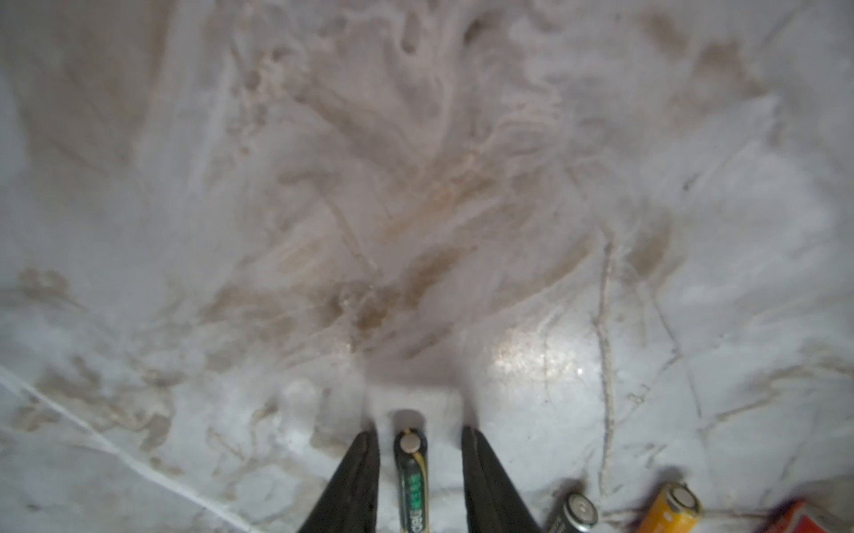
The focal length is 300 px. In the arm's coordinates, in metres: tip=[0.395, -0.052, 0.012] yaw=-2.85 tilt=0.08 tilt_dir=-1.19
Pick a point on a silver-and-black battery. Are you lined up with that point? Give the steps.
Silver-and-black battery: at (576, 517)
Spot straight below the gripper: (422, 447)
Gap right in the picture ≈ 0.052 m
Gap up in the picture ≈ -0.025 m
Picture right, in the arm's axes = (cos(yaw), sin(yaw)) = (cos(-2.85), sin(-2.85)) = (-0.958, -0.287)
Picture up, in the arm's axes = (-sin(yaw), cos(yaw)) = (0.287, -0.958)
Move = gap right × picture right + gap up × picture up = 0.052 × (-0.958, -0.287) + (-0.025) × (0.287, -0.958) = (-0.057, 0.009) m
Goal = tip + move = (0.395, -0.052) + (-0.057, 0.009) = (0.338, -0.043) m
Distance to move = √((-0.057)² + 0.009²) = 0.058 m
Lined up (within 0.02 m)? 0.058 ≥ 0.02, so no
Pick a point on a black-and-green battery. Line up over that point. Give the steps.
Black-and-green battery: at (410, 443)
Spot straight below the gripper: (422, 447)
Gap right in the picture ≈ -0.004 m
Gap up in the picture ≈ 0.005 m
Picture right, in the arm's axes = (cos(yaw), sin(yaw)) = (cos(-2.85), sin(-2.85)) = (-0.958, -0.287)
Picture up, in the arm's axes = (-sin(yaw), cos(yaw)) = (0.287, -0.958)
Move = gap right × picture right + gap up × picture up = -0.004 × (-0.958, -0.287) + 0.005 × (0.287, -0.958) = (0.005, -0.004) m
Goal = tip + move = (0.395, -0.052) + (0.005, -0.004) = (0.400, -0.056) m
Distance to move = √(0.005² + (-0.004)²) = 0.006 m
Lined up to begin with (within 0.02 m)? 0.006 < 0.02, so yes
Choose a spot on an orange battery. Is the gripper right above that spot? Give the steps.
Orange battery: at (674, 511)
Spot straight below the gripper: (422, 447)
Gap right in the picture ≈ 0.082 m
Gap up in the picture ≈ -0.020 m
Picture right, in the arm's axes = (cos(yaw), sin(yaw)) = (cos(-2.85), sin(-2.85)) = (-0.958, -0.287)
Picture up, in the arm's axes = (-sin(yaw), cos(yaw)) = (0.287, -0.958)
Move = gap right × picture right + gap up × picture up = 0.082 × (-0.958, -0.287) + (-0.020) × (0.287, -0.958) = (-0.084, -0.004) m
Goal = tip + move = (0.395, -0.052) + (-0.084, -0.004) = (0.311, -0.056) m
Distance to move = √((-0.084)² + (-0.004)²) = 0.084 m
Lined up (within 0.02 m)? 0.084 ≥ 0.02, so no
